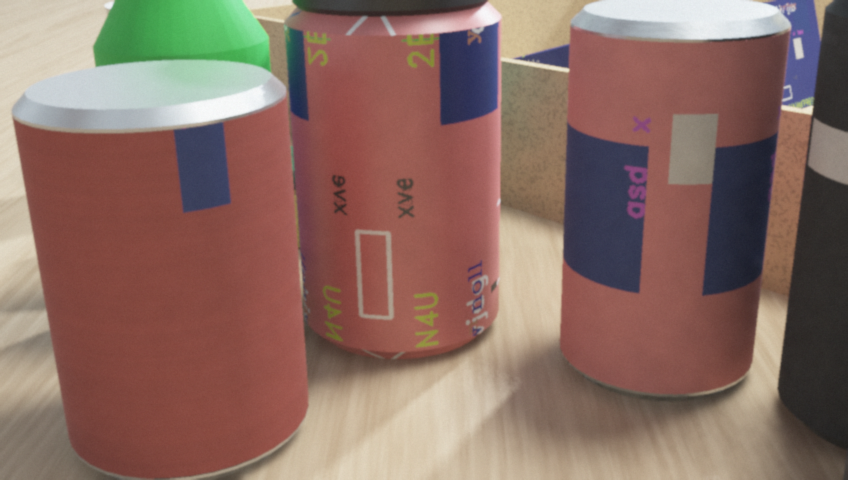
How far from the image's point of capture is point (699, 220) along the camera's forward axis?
28.8 cm

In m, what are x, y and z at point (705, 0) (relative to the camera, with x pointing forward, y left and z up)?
(0.314, -0.092, 0.078)

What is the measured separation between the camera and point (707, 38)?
0.269m

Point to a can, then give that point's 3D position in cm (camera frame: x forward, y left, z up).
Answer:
(669,191), at (28.6, -7.3, 1.4)

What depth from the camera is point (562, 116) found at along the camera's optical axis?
1.496 ft

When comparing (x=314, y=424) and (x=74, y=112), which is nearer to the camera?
(x=74, y=112)

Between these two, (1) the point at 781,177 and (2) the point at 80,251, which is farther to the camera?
(1) the point at 781,177

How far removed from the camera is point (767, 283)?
395 millimetres

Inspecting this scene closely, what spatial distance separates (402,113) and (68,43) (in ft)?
2.692

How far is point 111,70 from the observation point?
0.286 m

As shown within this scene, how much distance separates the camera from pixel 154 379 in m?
0.260

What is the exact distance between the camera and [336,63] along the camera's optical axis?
1.005 feet

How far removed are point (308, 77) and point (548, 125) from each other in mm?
178

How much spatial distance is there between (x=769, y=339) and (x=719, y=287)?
70 mm

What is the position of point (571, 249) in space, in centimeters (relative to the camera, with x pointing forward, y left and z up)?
(31.8, -4.9, -0.3)

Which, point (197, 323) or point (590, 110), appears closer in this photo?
point (197, 323)

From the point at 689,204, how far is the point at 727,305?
38 millimetres

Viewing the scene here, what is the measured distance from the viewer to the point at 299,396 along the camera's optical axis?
0.294m
